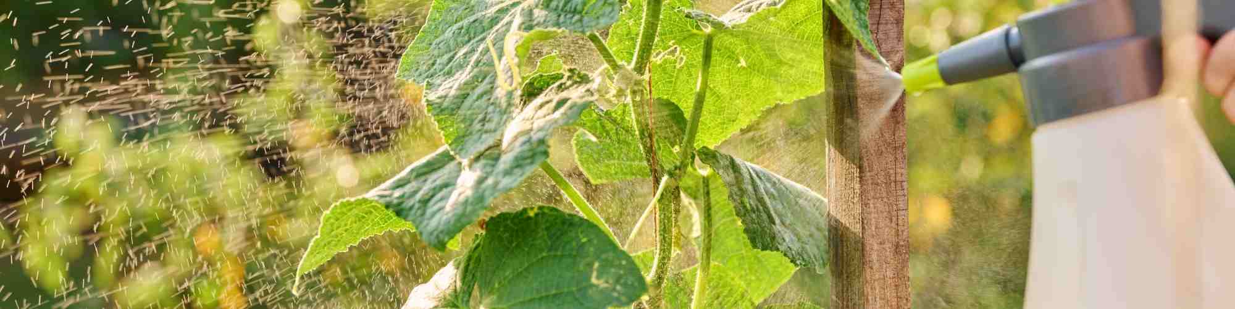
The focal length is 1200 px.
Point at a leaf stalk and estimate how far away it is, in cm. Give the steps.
Position in the image: (577, 199)
Endpoints: (541, 162), (620, 243)
Apparent size = √((620 - 541)² + (243 - 162)²) = 113 px
Physical size ≈ 6.4 cm
Depth = focal length · physical size / apparent size = 1200 · 6.4 / 113 = 68.0 cm
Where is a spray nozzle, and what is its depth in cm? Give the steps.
Position in the image: (967, 60)
Endpoints: (905, 81), (1020, 44)
Apparent size = √((1020 - 905)² + (81 - 44)²) = 121 px
Physical size ≈ 4.7 cm
Depth = focal length · physical size / apparent size = 1200 · 4.7 / 121 = 46.6 cm
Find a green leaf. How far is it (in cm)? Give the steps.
Position in the image: (484, 173)
Endpoints: (405, 217), (593, 91)
Apparent size = √((593 - 405)² + (217 - 91)²) = 226 px
Physical size ≈ 10.4 cm
Depth = focal length · physical size / apparent size = 1200 · 10.4 / 226 = 55.2 cm
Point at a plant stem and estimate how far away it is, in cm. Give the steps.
Position in the image: (696, 104)
Endpoints: (680, 173), (710, 31)
Apparent size = √((710 - 680)² + (173 - 31)²) = 145 px
Physical size ≈ 8.0 cm
Depth = focal length · physical size / apparent size = 1200 · 8.0 / 145 = 66.2 cm
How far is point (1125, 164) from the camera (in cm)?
42.1
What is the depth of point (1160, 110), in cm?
42.4
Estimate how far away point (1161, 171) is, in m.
0.422
